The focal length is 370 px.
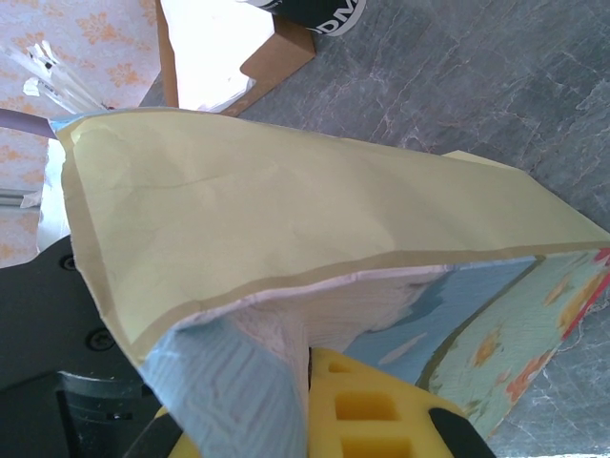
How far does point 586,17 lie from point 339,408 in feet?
0.934

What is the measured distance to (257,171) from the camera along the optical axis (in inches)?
3.85

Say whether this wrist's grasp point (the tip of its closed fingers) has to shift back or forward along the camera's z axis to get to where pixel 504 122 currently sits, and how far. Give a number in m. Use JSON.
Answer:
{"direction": "forward", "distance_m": 0.168}

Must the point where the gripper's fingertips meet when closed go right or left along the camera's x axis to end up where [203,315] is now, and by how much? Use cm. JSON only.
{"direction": "left", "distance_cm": 1.7}

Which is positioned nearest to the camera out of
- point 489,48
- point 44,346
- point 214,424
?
point 214,424

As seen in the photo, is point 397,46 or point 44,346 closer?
point 44,346

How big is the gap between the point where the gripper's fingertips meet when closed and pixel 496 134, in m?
0.240

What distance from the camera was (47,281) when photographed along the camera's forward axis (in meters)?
0.088

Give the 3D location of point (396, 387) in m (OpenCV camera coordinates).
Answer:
(0.016, 0.030, 0.069)

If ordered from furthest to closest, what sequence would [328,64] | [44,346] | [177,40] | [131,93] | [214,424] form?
[131,93], [177,40], [328,64], [44,346], [214,424]

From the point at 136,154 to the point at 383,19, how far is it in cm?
31.4

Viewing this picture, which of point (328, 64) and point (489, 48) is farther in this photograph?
point (328, 64)

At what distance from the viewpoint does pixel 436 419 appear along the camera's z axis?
0.193ft

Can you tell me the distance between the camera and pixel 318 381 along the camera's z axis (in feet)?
0.236

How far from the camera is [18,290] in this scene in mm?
84

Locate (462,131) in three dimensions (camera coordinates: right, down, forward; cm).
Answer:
(11.7, -7.2, 28.1)

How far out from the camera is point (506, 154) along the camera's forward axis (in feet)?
0.854

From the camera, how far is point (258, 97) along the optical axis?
0.437 meters

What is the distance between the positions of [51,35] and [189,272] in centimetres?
65.8

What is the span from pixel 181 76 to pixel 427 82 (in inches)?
13.02

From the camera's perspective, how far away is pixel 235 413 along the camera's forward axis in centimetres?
5.3

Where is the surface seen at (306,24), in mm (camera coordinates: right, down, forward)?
(-2, -182, 335)

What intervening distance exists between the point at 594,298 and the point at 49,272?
0.272m

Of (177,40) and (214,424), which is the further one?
(177,40)

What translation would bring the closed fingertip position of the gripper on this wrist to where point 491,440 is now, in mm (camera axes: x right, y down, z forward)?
(130, 118, 170)

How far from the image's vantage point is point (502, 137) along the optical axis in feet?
0.860

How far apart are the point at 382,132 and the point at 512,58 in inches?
4.33
